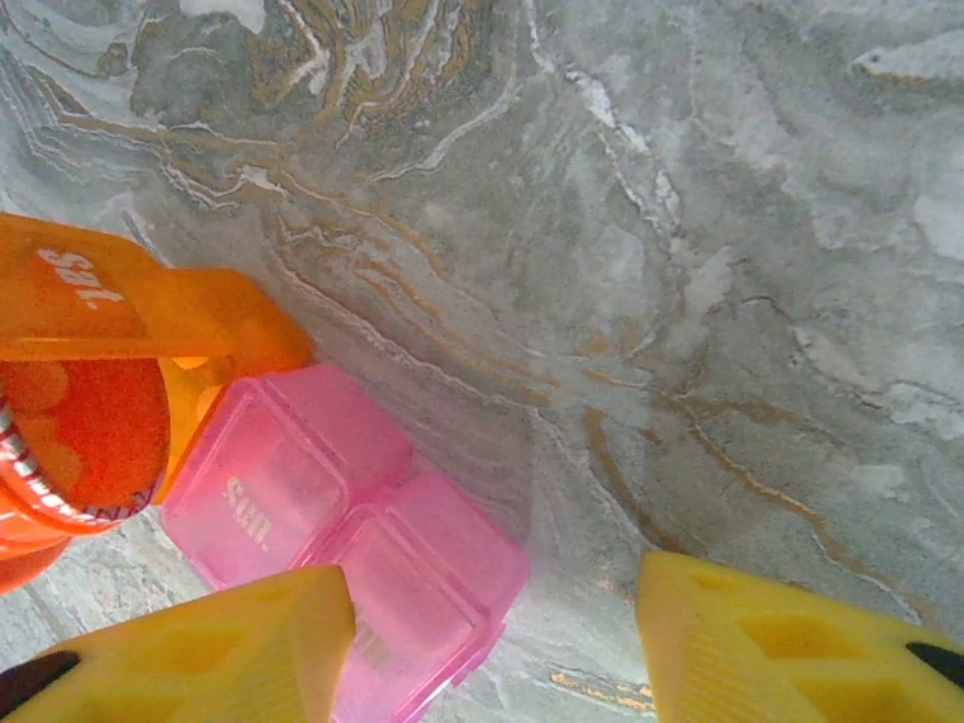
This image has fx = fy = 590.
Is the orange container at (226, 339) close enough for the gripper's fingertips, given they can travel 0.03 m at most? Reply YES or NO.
NO

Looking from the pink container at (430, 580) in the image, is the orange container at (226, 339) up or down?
up

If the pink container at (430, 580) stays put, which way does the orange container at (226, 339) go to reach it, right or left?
right

